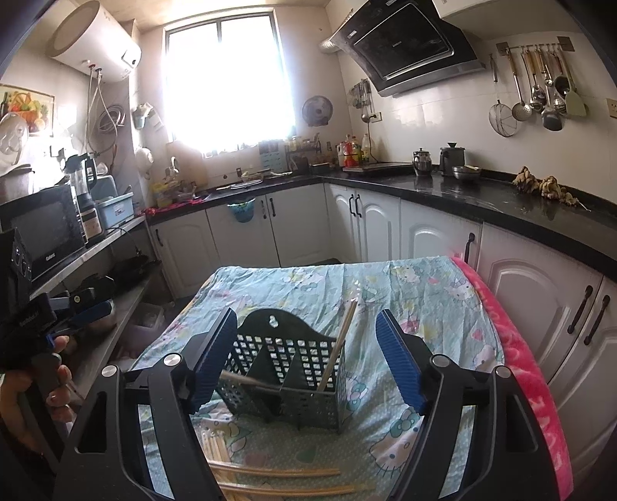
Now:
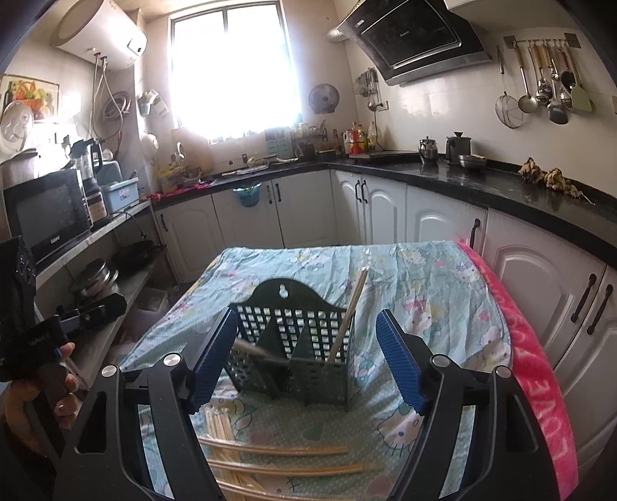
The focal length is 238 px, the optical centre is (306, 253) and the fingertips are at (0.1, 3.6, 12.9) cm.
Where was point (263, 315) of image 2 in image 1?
[255, 343]
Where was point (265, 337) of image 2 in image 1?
[258, 363]
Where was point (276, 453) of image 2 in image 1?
[270, 474]
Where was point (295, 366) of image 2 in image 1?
[286, 395]
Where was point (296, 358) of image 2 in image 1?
[286, 388]
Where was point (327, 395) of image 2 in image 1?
[319, 420]
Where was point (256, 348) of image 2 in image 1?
[248, 378]
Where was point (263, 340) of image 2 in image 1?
[255, 367]
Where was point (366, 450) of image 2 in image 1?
[357, 472]
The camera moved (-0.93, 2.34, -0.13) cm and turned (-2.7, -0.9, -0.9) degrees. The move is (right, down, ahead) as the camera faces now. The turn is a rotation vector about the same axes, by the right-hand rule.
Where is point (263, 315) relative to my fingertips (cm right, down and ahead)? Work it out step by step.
In image 1: (255, 343)
Lens distortion: too large to triangulate
Depth: about 31.4 cm
Right of the camera: about -5.9 cm
Down from the camera: about 8.6 cm
From the fingertips = (right, down, depth) - fingertips = (-5.9, 8.6, 31.4) - (0.1, 3.6, 12.9) = (-6.0, 5.0, 18.5) cm
Between the fingers? no
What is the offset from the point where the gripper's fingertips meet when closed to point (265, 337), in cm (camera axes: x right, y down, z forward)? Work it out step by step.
In image 1: (258, 363)
Lens distortion: too large to triangulate
Depth: about 28.8 cm
Right of the camera: about -5.2 cm
Down from the camera: about 10.7 cm
From the fingertips = (right, down, depth) - fingertips = (-5.2, 10.7, 28.8) - (0.1, 3.6, 12.9) = (-5.3, 7.1, 15.9) cm
Between the fingers? no
